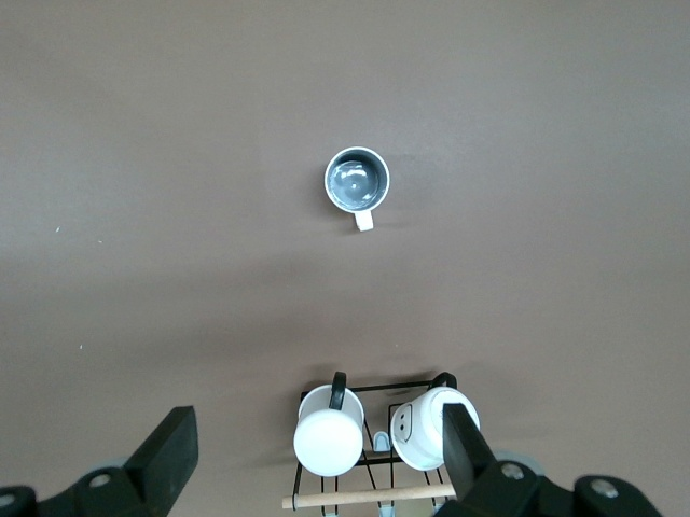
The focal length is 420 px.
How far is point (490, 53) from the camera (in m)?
0.59
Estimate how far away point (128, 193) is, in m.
0.62
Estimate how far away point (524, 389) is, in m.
0.67
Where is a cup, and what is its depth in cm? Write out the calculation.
Position in the image: (329, 442)
Endpoints: (326, 476), (330, 385)
Apparent span = sqrt((330 - 326)**2 + (476 - 385)**2) = 91 px
Physical span ~ 11.6 cm
Depth = focal length * physical span / apparent span = 420 * 11.6 / 91 = 53.5 cm
